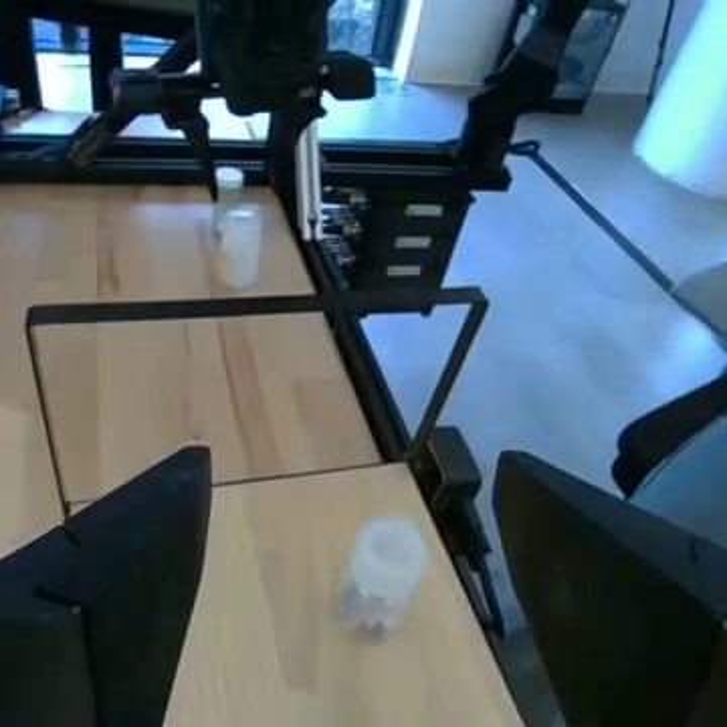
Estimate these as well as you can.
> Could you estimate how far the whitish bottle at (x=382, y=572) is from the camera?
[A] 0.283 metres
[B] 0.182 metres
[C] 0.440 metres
[A] 0.283 metres
